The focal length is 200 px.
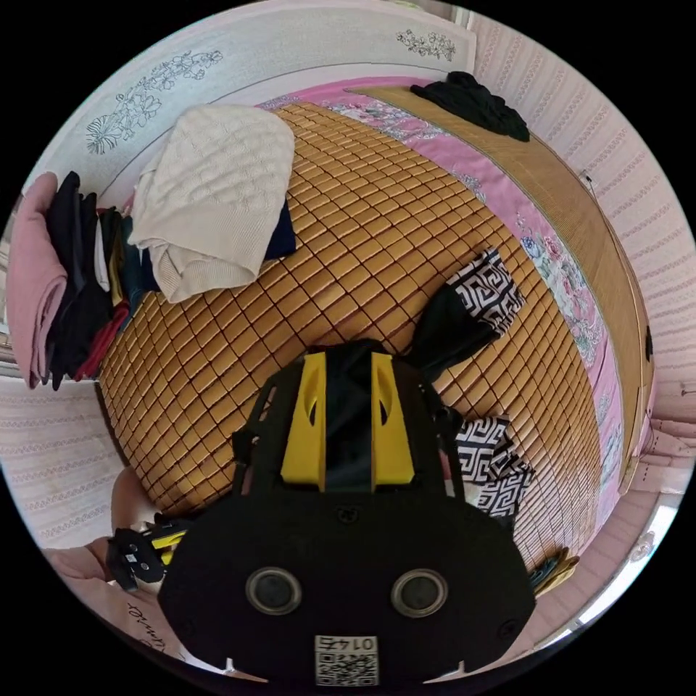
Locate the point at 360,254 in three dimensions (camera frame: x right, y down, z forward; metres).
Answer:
(0.018, -0.120, 0.228)

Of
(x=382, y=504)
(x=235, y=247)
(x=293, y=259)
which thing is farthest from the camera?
(x=293, y=259)

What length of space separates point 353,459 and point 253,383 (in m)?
0.136

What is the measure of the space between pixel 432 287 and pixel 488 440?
20.3 cm

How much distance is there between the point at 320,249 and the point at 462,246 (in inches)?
7.60

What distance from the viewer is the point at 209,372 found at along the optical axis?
21.2cm

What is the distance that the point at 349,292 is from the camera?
0.222 metres

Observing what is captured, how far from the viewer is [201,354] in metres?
0.214

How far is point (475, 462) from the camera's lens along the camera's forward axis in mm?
202

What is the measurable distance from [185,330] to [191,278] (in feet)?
0.273

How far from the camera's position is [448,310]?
0.221 meters

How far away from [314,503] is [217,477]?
0.240 meters

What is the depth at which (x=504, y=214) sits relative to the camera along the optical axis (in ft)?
0.805

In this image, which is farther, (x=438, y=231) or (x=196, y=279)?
(x=438, y=231)

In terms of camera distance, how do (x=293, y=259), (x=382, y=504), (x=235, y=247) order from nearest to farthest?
(x=382, y=504), (x=235, y=247), (x=293, y=259)

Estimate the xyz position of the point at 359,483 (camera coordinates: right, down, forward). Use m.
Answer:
(0.015, 0.143, 0.199)

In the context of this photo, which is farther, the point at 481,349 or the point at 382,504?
the point at 481,349

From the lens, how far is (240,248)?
0.573 feet

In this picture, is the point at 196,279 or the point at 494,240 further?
the point at 494,240

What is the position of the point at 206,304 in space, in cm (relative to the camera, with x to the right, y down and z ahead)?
(-17.9, -6.4, 22.0)

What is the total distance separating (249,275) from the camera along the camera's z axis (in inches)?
7.70

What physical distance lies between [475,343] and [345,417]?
17.2 cm

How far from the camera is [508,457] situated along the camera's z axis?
0.674ft
